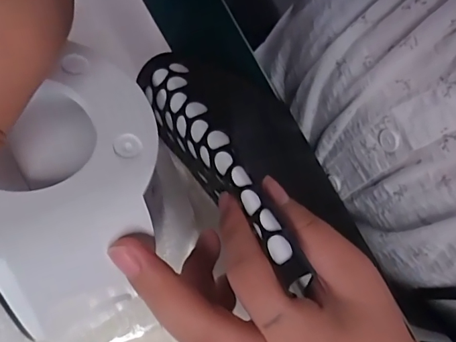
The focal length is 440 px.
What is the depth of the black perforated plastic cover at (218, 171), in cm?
19.5
